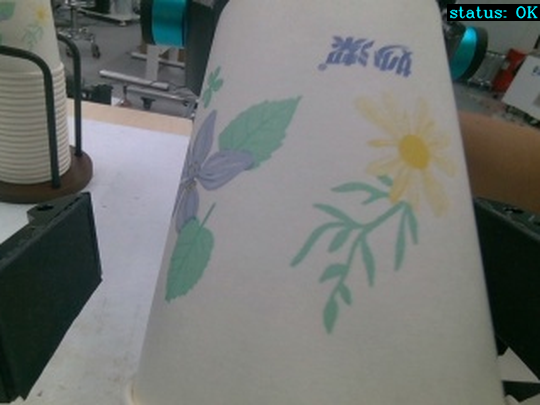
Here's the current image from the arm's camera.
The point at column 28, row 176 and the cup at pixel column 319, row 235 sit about 334 mm from each other.
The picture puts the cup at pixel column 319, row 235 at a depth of 59 mm.
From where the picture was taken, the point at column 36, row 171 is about 308 mm away.
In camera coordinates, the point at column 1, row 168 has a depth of 298 mm.
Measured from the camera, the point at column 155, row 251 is 299 mm away.
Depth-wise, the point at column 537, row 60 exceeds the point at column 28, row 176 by 3568 mm.
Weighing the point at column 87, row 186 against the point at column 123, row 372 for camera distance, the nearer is the point at column 123, row 372.
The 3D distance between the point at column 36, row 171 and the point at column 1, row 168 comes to 28 mm.
